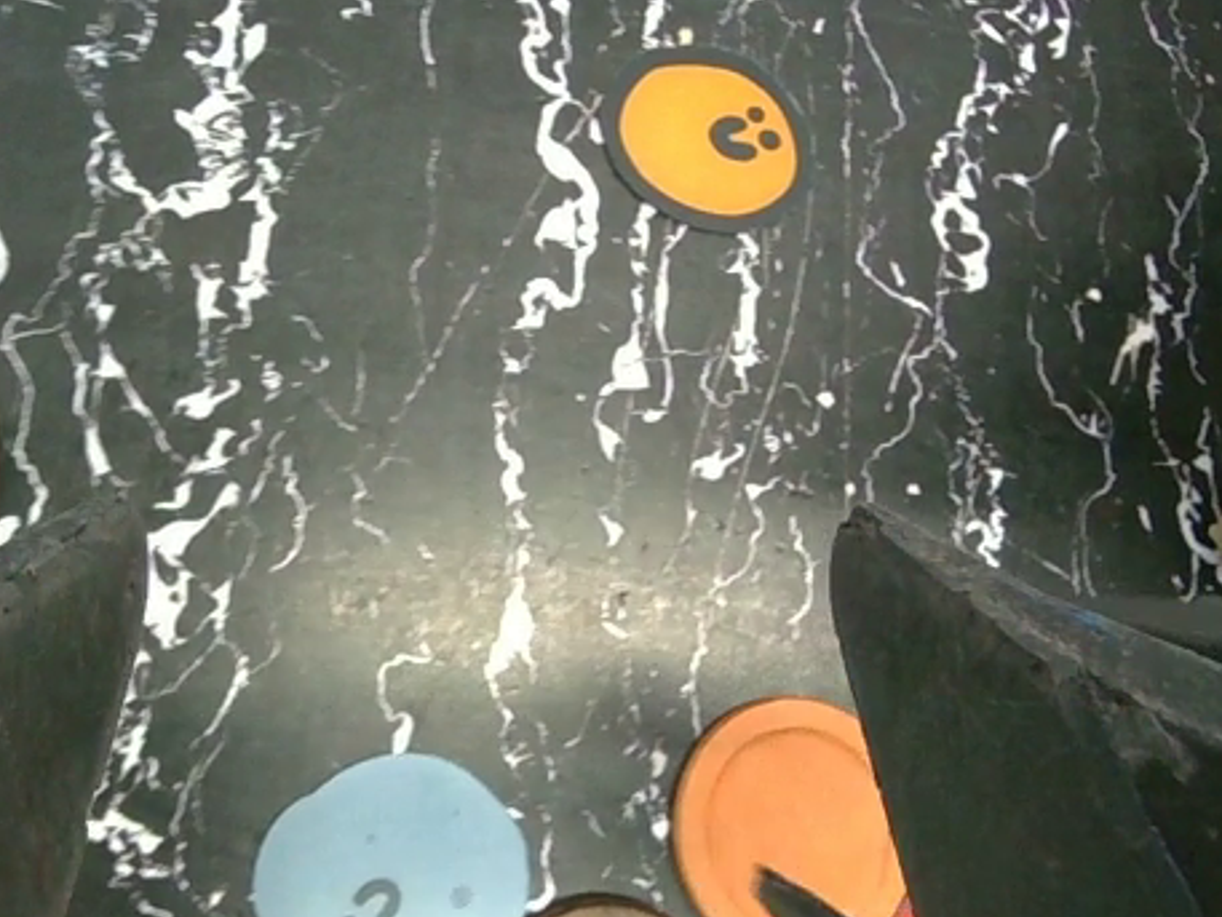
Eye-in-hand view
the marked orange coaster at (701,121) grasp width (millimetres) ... 84
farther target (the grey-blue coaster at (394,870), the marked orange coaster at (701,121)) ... marked orange coaster
